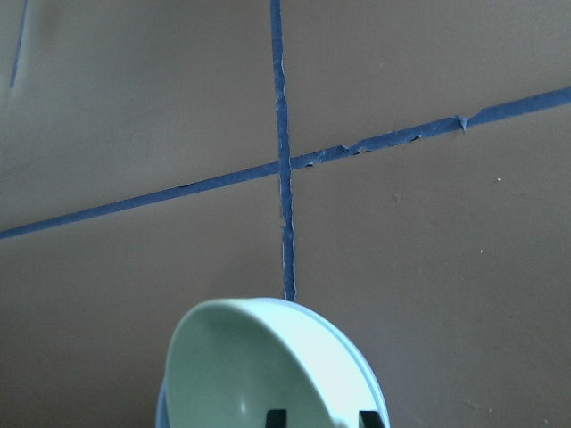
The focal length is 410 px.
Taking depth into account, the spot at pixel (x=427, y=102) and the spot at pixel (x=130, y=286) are 286 millimetres apart.
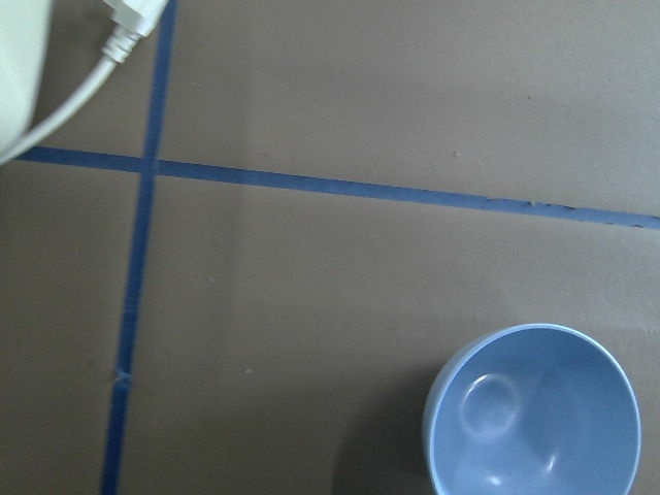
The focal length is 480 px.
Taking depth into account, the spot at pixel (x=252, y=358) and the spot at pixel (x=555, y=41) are 263 millimetres apart.
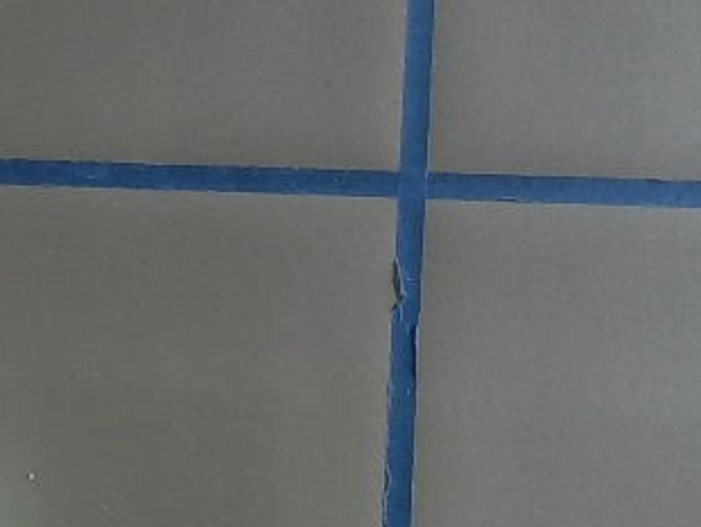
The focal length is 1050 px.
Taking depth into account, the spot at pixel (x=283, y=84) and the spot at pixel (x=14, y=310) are 134 millimetres apart.
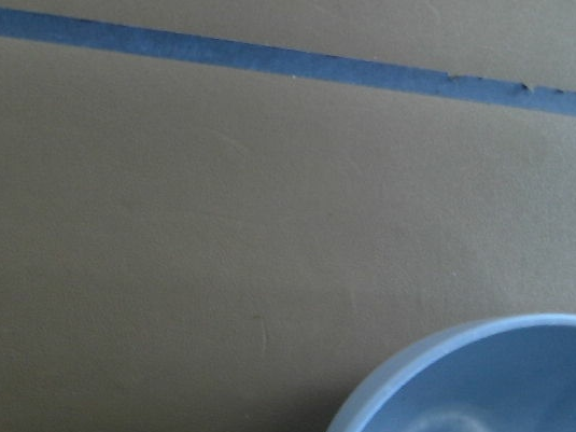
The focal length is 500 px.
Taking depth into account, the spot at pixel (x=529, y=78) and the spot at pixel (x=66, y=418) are 212 millimetres apart.
